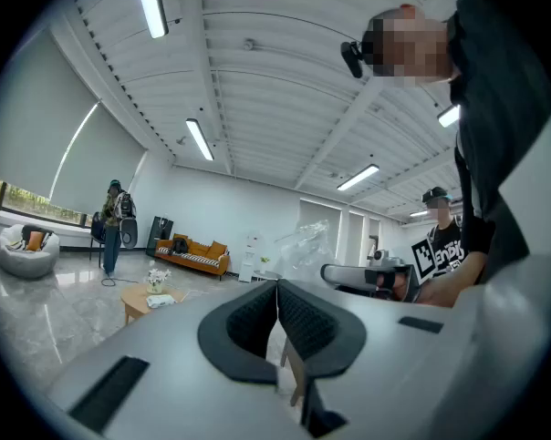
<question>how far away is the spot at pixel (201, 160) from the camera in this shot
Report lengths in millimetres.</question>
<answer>3613 millimetres.</answer>
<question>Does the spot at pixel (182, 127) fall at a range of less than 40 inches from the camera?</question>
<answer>No.</answer>
